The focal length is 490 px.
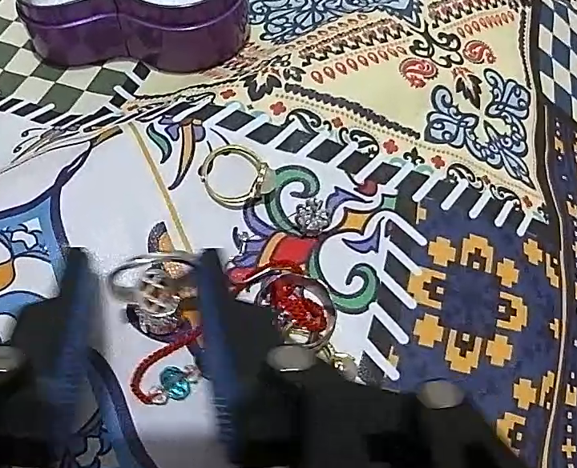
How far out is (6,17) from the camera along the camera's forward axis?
7.63 inches

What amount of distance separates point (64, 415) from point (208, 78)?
0.464ft

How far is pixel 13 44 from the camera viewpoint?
0.189 metres

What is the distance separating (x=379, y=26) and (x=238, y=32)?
58mm

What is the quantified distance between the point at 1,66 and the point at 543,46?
0.860 feet

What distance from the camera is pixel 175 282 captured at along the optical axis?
124mm

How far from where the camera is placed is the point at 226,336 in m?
0.091

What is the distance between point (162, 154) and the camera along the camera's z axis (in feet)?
0.466

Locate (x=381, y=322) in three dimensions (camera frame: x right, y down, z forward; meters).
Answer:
(0.026, 0.024, 0.132)

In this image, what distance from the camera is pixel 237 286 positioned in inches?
5.11

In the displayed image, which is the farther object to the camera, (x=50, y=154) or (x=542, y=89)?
(x=542, y=89)

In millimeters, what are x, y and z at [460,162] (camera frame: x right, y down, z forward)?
(60, -21, 162)

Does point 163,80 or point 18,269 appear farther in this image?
point 163,80

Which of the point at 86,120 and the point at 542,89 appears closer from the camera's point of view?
the point at 86,120

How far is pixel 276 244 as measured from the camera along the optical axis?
0.453 ft

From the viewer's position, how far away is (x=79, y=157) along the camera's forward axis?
0.460 feet

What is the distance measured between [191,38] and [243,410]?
0.476ft

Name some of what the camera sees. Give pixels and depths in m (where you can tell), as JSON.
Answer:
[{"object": "heart tin", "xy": [132, 31], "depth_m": 0.176}, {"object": "patchwork cloth", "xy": [473, 63], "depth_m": 0.187}, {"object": "silver rings", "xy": [152, 291]}]
